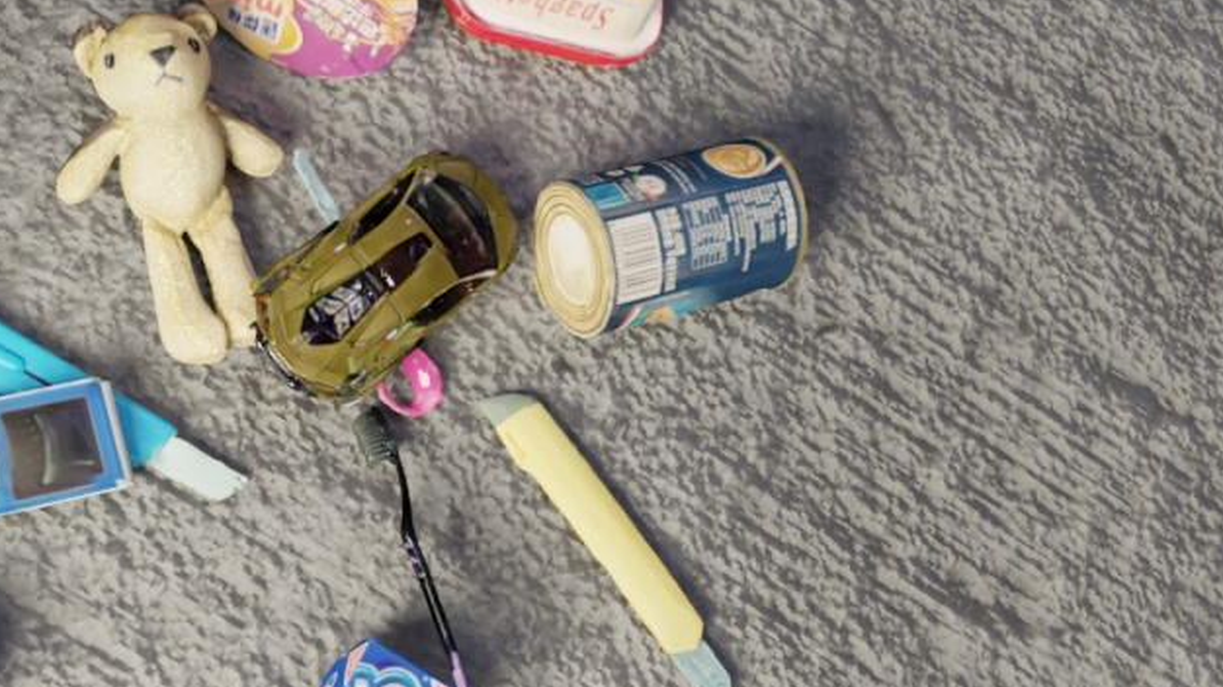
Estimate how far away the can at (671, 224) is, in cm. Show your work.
Opposite edges: (536, 269), (806, 203)
Physical span across the view ≈ 13.2 cm
Span in pixels = √((806 − 536)² + (269 − 203)²) = 278 px
Focal length ≈ 1790 px
Distance = focal length × physical span / span in pixels = 1790 × 13.2 / 278 = 85.0 cm
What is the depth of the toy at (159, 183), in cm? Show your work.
Opposite edges: (86, 24), (254, 342)
Physical span across the view ≈ 15.9 cm
Span in pixels = √((254 − 86)² + (342 − 24)²) = 360 px
Distance = focal length × physical span / span in pixels = 1790 × 15.9 / 360 = 79.1 cm
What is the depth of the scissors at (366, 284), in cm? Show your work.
Opposite edges: (413, 159), (413, 415)
Physical span across the view ≈ 11.8 cm
Span in pixels = 415 − 159 = 256 px
Distance = focal length × physical span / span in pixels = 1790 × 11.8 / 256 = 82.5 cm
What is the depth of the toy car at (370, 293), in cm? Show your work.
Opposite edges: (273, 364), (502, 193)
Physical span across the view ≈ 12.7 cm
Span in pixels = √((502 − 273)² + (364 − 193)²) = 286 px
Distance = focal length × physical span / span in pixels = 1790 × 12.7 / 286 = 79.5 cm
